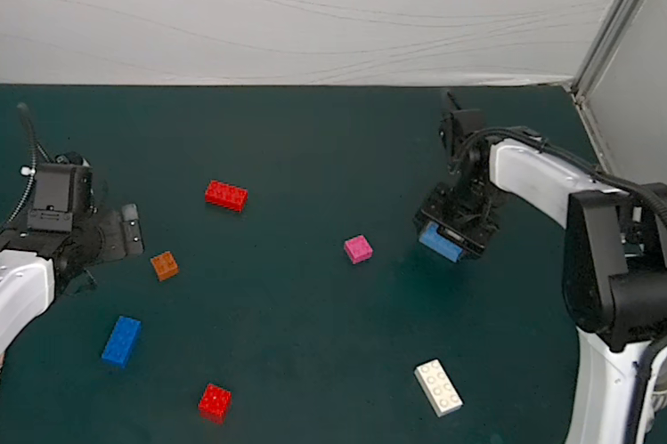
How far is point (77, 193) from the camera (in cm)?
72.8
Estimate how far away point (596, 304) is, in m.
0.57
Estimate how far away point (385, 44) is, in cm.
120.5
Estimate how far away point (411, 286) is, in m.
1.04
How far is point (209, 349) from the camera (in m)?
0.91
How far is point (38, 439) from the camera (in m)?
0.82
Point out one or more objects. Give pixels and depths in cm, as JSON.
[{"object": "red sloped lego brick", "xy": [231, 197], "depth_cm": 106.8}]
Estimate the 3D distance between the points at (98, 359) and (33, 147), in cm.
31.0
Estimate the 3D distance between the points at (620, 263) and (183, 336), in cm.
57.8
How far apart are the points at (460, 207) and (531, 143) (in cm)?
17.2
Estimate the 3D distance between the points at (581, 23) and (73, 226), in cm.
96.5
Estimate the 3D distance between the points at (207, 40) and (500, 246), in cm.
60.6
